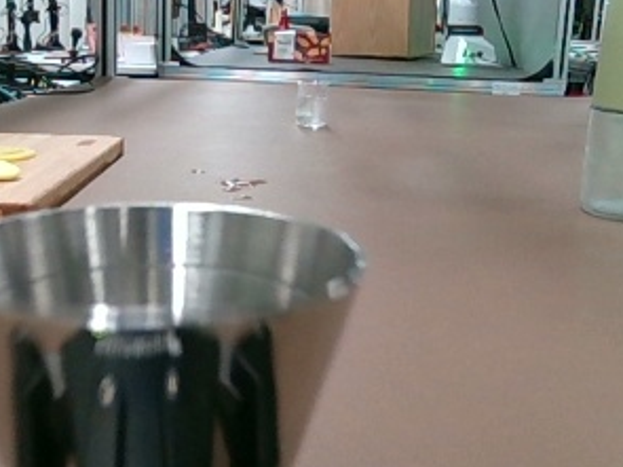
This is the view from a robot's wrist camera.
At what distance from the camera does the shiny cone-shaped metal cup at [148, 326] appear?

about 0.071 m

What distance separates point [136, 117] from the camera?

about 1.142 m

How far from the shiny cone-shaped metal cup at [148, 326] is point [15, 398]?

about 0.016 m

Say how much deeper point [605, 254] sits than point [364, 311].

about 0.133 m

